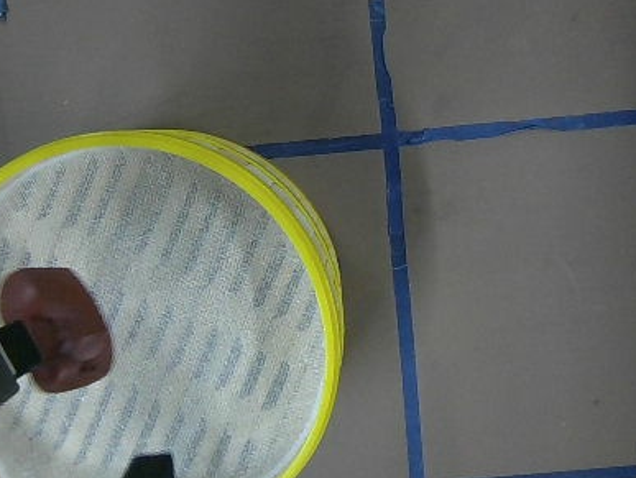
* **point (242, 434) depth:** 428 mm.
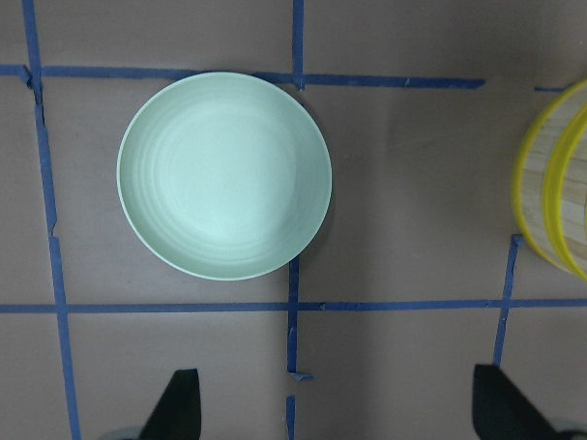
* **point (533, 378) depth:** 549 mm.
